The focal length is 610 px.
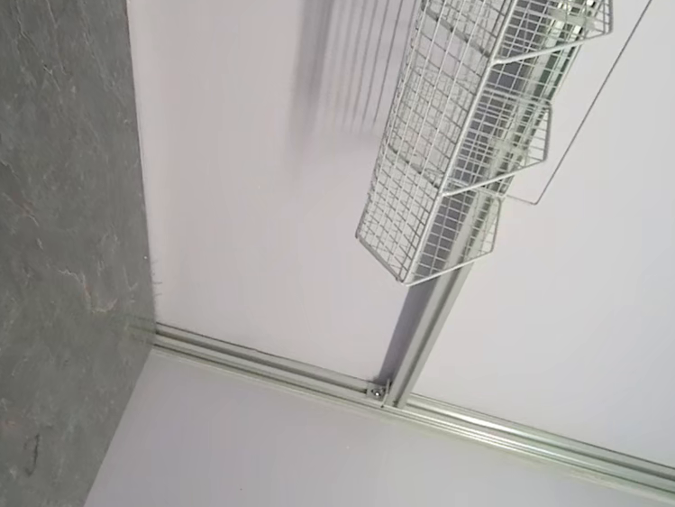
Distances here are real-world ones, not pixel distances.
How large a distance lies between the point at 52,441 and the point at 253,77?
1.343 ft

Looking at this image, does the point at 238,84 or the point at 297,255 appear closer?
the point at 238,84

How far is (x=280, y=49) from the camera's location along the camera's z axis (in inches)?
23.74

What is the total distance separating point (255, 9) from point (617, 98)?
0.334 m

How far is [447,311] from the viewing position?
78.7 centimetres

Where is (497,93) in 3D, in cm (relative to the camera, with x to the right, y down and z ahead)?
(13.9, -13.3, 56.1)

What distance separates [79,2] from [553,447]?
2.885 ft

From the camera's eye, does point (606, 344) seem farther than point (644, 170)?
Yes

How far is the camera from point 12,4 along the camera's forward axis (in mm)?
374

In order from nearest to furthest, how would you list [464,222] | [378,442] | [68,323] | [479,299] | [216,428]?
[68,323] < [464,222] < [479,299] < [216,428] < [378,442]

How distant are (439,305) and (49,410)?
46.9 centimetres

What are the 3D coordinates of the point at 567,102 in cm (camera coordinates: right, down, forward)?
(20.0, -12.5, 56.5)

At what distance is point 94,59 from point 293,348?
1.835 ft

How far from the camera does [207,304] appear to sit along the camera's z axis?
909 millimetres

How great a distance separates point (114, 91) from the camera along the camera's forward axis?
0.553 m

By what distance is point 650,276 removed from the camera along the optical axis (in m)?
0.702

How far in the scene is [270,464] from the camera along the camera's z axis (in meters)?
0.890

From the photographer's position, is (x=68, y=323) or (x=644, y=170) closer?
(x=68, y=323)

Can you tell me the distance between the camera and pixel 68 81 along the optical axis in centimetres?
46.5

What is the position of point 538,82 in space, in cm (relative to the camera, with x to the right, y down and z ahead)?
(17.1, -13.9, 55.1)

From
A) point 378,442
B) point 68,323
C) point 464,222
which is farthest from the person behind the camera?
point 378,442

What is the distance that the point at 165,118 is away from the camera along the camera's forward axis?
0.672m

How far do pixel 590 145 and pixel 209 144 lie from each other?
0.396 m
